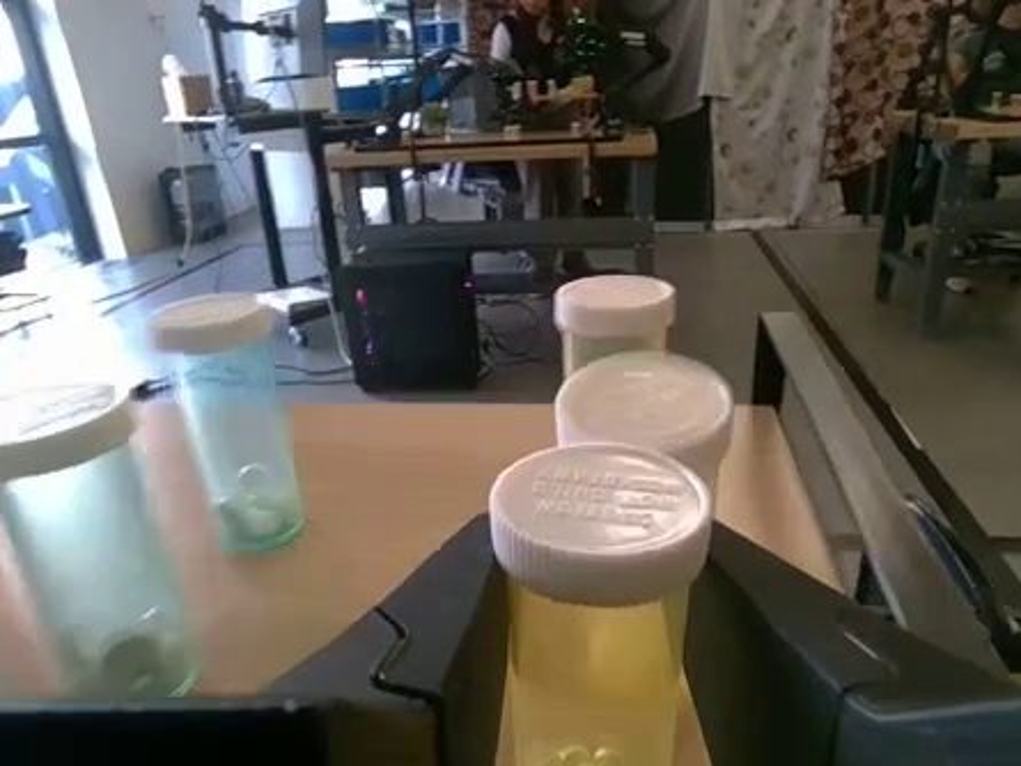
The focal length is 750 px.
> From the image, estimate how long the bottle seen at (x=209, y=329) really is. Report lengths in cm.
6.6cm
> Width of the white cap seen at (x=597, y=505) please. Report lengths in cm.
2.4cm
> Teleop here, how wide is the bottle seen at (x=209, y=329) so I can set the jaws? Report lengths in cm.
2.2cm
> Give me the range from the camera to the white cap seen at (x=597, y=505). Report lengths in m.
0.086m
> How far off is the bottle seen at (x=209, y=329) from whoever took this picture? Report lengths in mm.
164mm
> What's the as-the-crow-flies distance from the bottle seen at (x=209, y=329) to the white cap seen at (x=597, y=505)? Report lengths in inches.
4.5in
